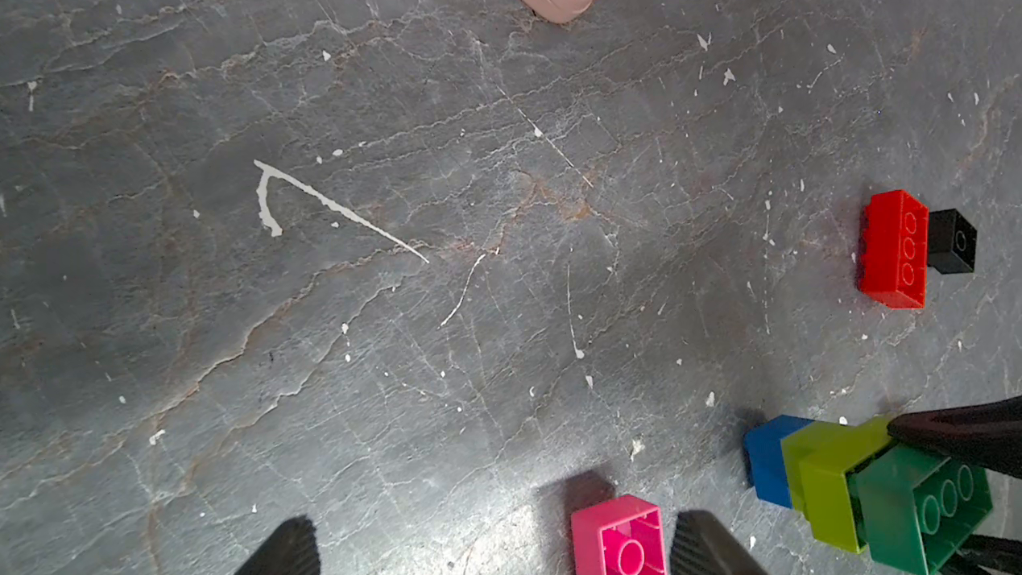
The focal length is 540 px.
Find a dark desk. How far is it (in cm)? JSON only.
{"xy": [226, 286], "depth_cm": 17.5}
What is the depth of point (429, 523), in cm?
19.7
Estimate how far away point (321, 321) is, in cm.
18.7
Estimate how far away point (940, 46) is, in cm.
43.5
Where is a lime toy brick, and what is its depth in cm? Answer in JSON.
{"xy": [838, 483], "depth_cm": 22.2}
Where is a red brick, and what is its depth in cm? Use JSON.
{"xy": [891, 250], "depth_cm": 33.3}
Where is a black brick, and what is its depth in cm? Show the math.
Location: (955, 241)
Opposite edges: (951, 274), (953, 209)
Size in pixels = √((953 - 951)² + (274 - 209)²) = 65 px
Physical size ≈ 4.3 cm
Distance = focal length · physical size / size in pixels = 540 · 4.3 / 65 = 35.7 cm
